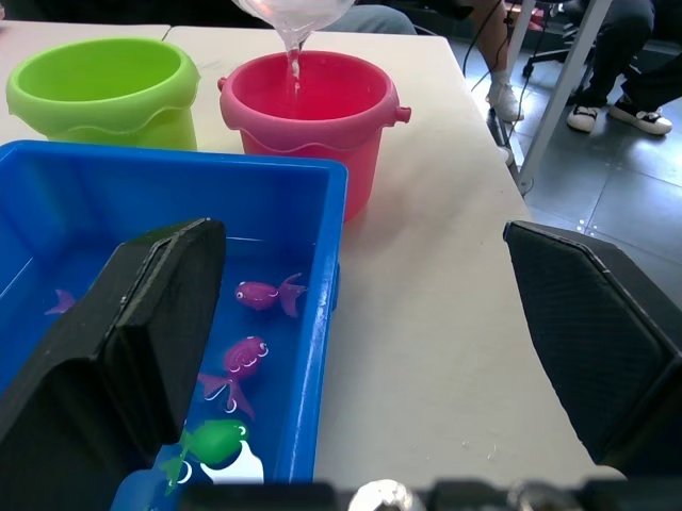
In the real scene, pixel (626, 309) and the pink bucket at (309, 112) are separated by 300 mm, point to point.
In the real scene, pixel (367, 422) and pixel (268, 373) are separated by 54 mm, point to point.
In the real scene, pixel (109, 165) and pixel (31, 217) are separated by 59 mm, point to point.
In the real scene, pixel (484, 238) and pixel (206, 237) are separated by 264 mm, point to point.
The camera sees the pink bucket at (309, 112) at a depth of 328 mm.
